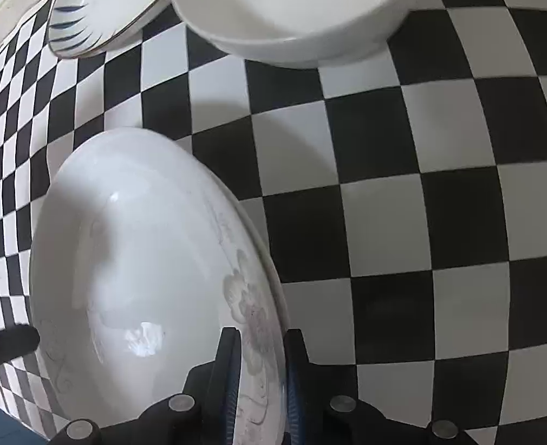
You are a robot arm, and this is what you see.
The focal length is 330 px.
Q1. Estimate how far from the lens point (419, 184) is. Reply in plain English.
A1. Around 6.1 inches.

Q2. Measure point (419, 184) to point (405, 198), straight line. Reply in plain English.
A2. That's roughly 0.4 inches.

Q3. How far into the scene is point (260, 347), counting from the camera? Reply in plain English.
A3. It's roughly 4.7 inches from the lens.

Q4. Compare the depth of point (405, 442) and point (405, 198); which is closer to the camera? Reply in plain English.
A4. Point (405, 442), it seems.

